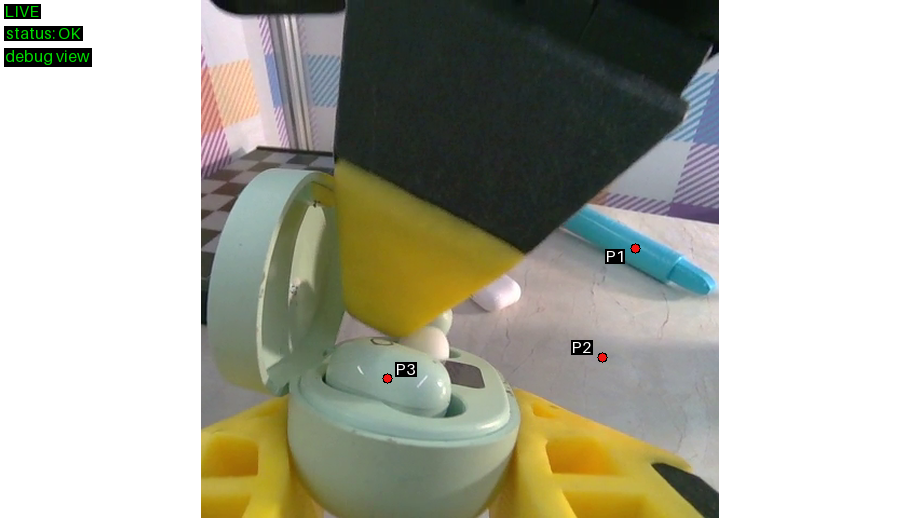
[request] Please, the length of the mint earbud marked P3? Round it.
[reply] 0.02 meters.
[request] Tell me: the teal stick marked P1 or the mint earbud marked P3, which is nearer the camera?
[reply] The mint earbud.
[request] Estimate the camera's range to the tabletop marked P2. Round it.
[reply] 0.35 meters.
